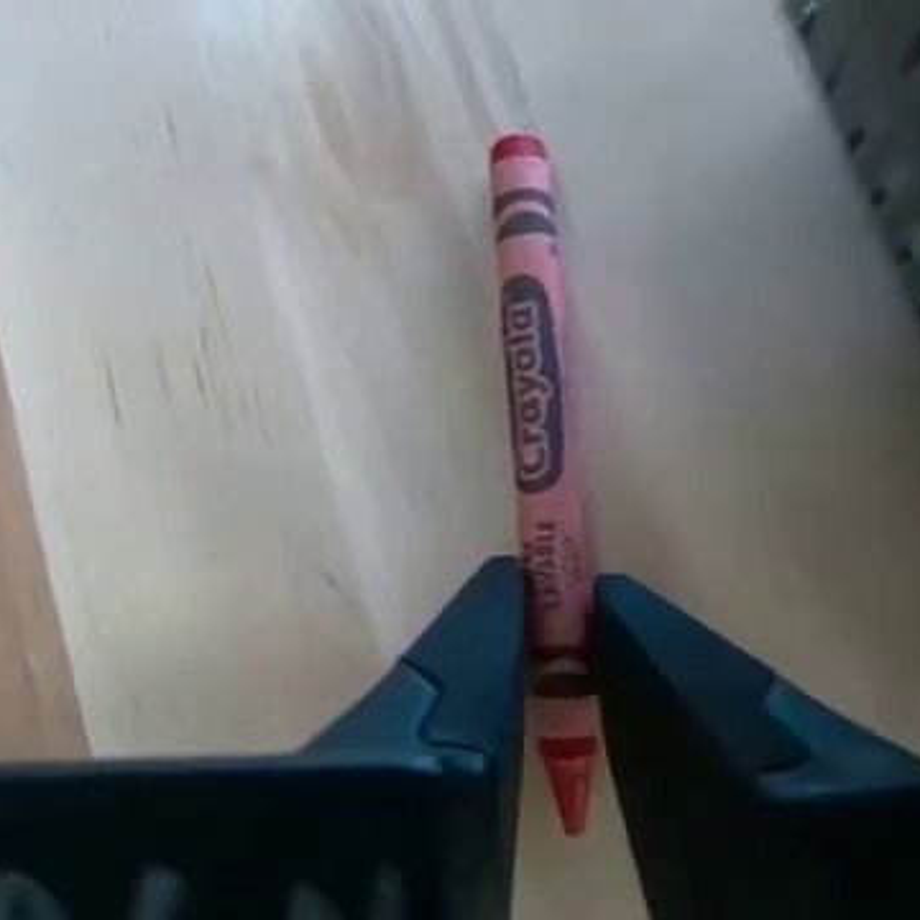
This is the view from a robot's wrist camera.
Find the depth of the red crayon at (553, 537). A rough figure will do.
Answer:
About 10 centimeters.
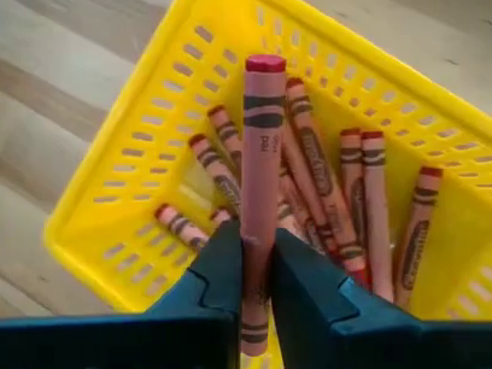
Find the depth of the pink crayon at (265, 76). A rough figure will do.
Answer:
About 8 centimeters.
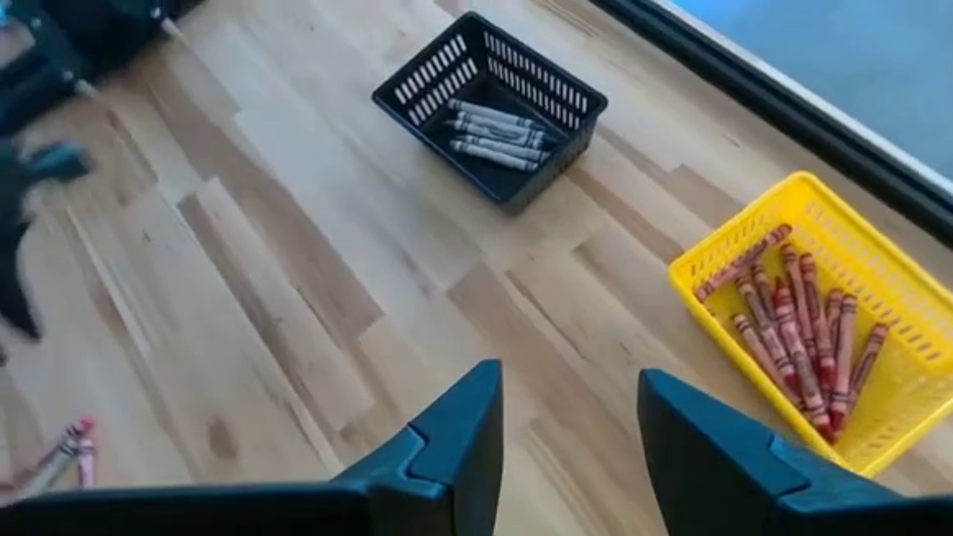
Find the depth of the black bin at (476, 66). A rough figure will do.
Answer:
About 45 centimeters.
